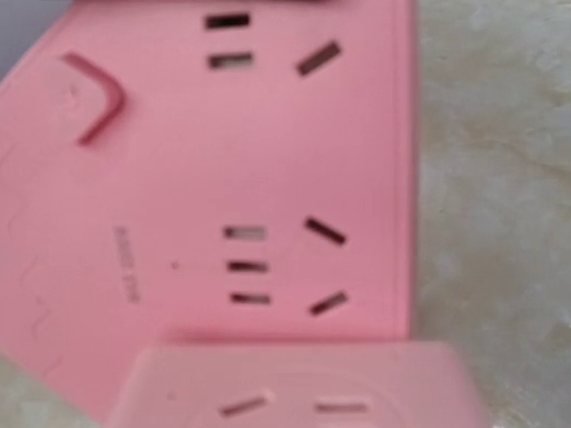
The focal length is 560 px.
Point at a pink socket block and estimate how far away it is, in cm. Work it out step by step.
Pixel: (386, 417)
Edges: (111, 418), (485, 418)
Span in pixels = 485 - 111 = 374 px
Actual span: about 5.4 cm
Distance = focal length * actual span / span in pixels = 560 * 5.4 / 374 = 8.1 cm
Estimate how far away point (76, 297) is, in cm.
10.7
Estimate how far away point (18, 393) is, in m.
0.310
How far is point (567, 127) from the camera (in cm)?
30.5
